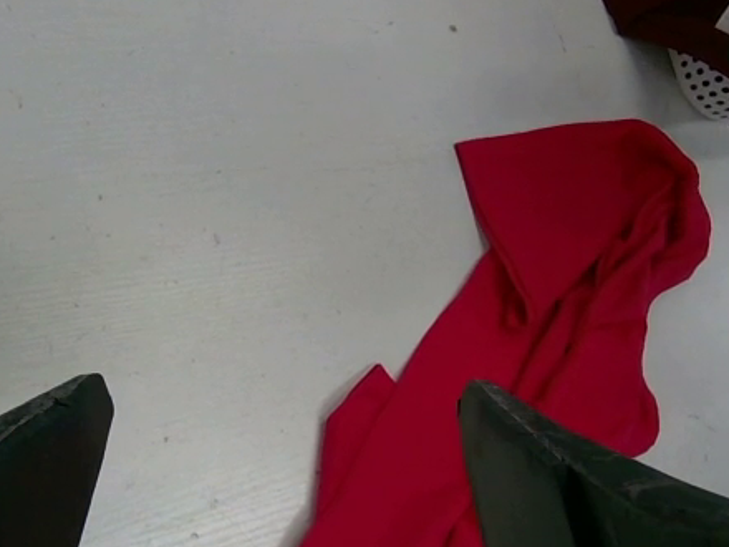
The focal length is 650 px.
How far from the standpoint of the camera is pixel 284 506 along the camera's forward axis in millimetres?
370

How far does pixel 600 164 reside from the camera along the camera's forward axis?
543 mm

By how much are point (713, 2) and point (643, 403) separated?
12.54 inches

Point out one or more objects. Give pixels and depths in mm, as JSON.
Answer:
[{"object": "red t-shirt", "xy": [540, 347], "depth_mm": 471}]

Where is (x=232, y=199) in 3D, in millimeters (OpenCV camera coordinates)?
(-79, -44, 389)

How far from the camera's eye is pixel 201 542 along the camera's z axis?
0.343m

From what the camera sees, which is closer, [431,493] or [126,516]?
[126,516]

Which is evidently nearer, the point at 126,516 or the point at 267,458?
the point at 126,516

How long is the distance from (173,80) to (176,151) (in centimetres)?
4.4

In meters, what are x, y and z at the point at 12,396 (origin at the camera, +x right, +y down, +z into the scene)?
(-0.178, 0.062, 0.309)

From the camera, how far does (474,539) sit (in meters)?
0.408

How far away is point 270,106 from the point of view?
0.414 m

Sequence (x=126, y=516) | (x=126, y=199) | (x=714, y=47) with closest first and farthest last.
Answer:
(x=126, y=516) → (x=126, y=199) → (x=714, y=47)

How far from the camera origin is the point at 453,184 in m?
0.476

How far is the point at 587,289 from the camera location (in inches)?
19.66

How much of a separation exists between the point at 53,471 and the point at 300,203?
0.309 m

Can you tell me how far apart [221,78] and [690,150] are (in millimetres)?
441

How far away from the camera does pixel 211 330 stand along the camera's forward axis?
0.368 m
